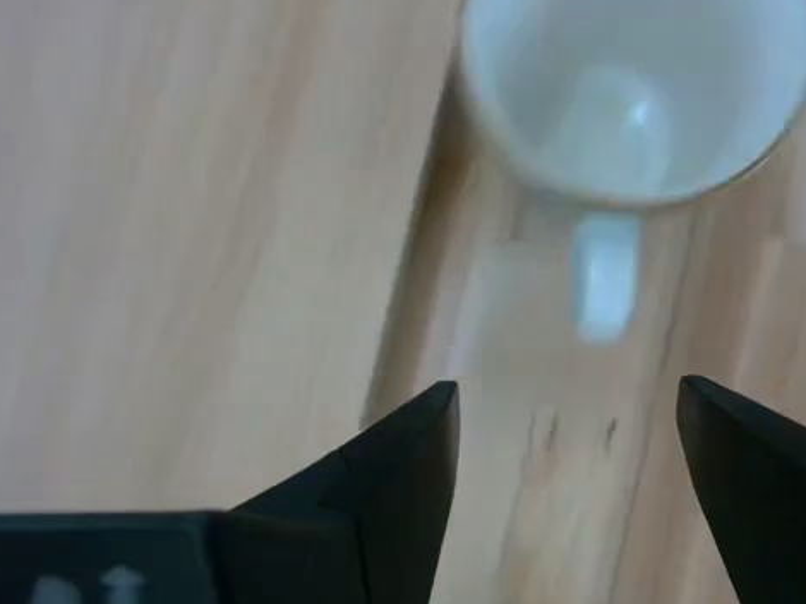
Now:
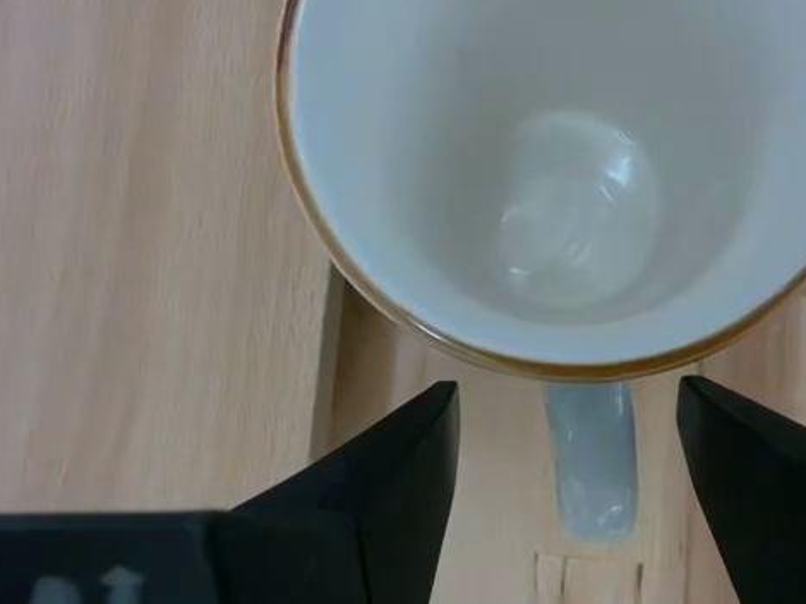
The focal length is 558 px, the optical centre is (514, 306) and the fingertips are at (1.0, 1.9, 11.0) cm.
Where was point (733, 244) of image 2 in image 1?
[716, 164]
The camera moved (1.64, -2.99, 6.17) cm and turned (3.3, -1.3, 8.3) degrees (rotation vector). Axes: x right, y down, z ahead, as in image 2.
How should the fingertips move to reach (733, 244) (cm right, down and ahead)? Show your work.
Same point in image 1: (716, 164)
Lens distortion: small
Corrected for the turn = (716, 164) rotated by (-3.3, 1.3, -8.3) degrees = (707, 168)
Parallax in y = 168 - 244 = -76 px
Pixels from centre = 168 - 306 = -138 px
Depth = (focal length * move down - pixels from centre * move ahead) / parallax = (558 * (-2.99) - (-138) * 6.17) / (-76) = (-1668.42 - (-851.46)) / (-76) = -816.96 / (-76) = 10.7 cm
Right of the camera = (x - centre x) * depth / focal length = (733 - 514) * 10.7 / 558 = 4.2 cm
Down from the camera = (y - centre y) * depth / focal length = (244 - 306) * 10.7 / 558 = -1.2 cm
Offset = (right, down, depth) - fingertips = (4.2, -1.2, 10.7) - (1.0, 1.9, 11.0) = (3.2, -3.1, -0.3) cm
Between the fingers? no
